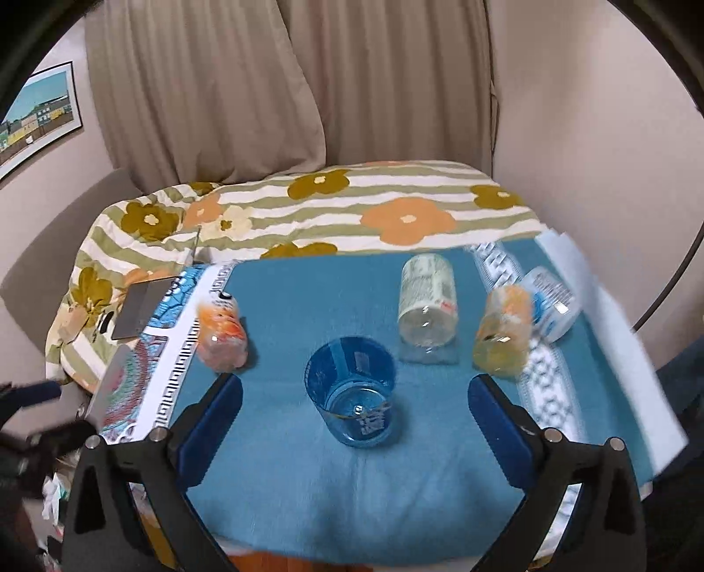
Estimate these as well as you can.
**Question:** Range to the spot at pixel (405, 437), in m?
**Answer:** I'd say 0.219 m.

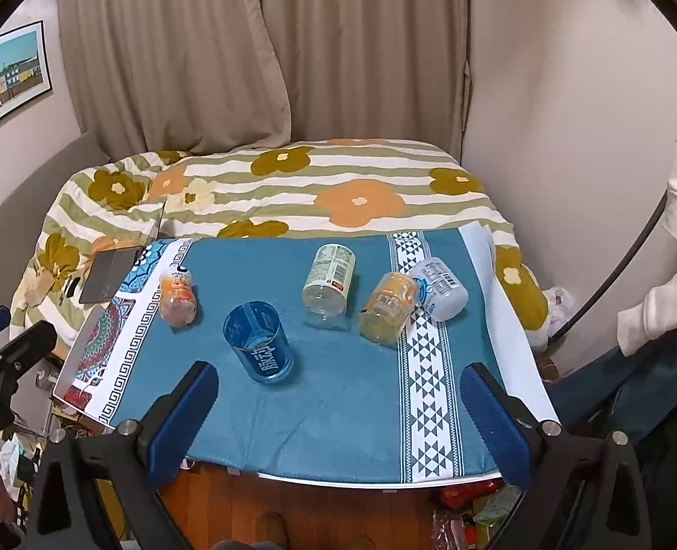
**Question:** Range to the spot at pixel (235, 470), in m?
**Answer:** I'd say 0.261 m.

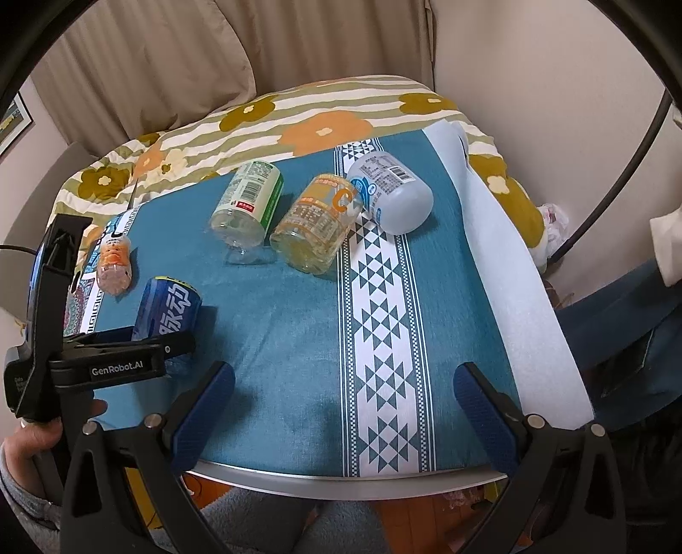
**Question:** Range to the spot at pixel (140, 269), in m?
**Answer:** I'd say 0.300 m.

